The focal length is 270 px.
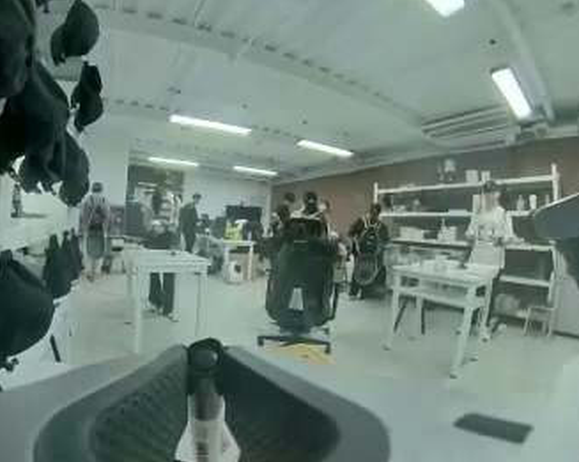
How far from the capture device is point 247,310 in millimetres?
3175

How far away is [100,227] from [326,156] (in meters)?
4.09

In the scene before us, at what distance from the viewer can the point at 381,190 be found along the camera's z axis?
491.3 cm

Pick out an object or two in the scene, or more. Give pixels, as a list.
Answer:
- upright pen (206, 422)

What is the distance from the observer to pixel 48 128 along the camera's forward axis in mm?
337

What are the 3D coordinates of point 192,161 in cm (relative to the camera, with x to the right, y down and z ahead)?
(-155.7, -115.6, 410.5)

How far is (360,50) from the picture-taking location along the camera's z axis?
8.151ft

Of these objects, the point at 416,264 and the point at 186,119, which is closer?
the point at 416,264

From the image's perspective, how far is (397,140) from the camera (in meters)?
4.76

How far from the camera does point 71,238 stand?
0.94 meters

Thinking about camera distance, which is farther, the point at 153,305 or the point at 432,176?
the point at 432,176

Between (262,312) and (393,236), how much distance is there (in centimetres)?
284.7

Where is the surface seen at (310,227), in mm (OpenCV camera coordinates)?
(150, -25, 1948)

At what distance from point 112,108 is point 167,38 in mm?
1998

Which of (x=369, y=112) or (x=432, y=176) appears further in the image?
(x=432, y=176)

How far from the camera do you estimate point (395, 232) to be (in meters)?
4.86

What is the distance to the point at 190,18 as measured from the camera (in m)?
1.83

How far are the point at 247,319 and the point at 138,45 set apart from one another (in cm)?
314.7
